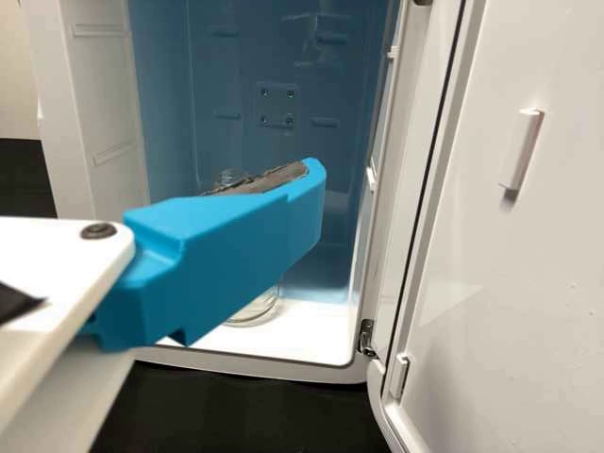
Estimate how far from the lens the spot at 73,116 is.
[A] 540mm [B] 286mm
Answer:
[B] 286mm
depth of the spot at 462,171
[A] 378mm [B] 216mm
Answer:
[B] 216mm
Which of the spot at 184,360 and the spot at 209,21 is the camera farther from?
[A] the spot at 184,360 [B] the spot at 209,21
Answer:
[B] the spot at 209,21
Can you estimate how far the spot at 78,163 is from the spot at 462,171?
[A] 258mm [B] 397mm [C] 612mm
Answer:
[A] 258mm
